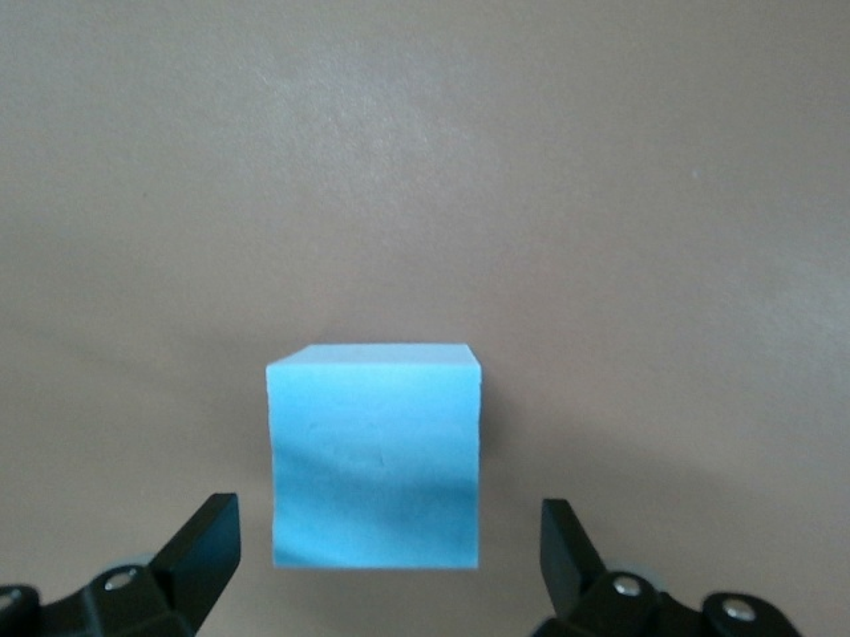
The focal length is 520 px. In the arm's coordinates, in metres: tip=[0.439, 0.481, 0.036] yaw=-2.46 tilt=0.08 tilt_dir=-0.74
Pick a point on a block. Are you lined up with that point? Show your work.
Block: pixel (373, 454)
Where the gripper would land: (394, 507)
Gap right in the image ≈ -0.004 m
Gap up in the image ≈ 0.022 m
Image right, in the arm's axes = (cos(yaw), sin(yaw)) = (cos(-2.46), sin(-2.46)) = (-0.777, -0.630)
Image up, in the arm's axes = (-sin(yaw), cos(yaw)) = (0.630, -0.777)
Move = gap right * image right + gap up * image up = -0.004 * (-0.777, -0.630) + 0.022 * (0.630, -0.777) = (0.017, -0.015) m
Goal = tip + move = (0.439, 0.481) + (0.017, -0.015) = (0.456, 0.466) m
Distance to move = sqrt(0.017^2 + (-0.015)^2) = 0.023 m
Lined up (within 0.02 m)? 0.023 >= 0.02, so no
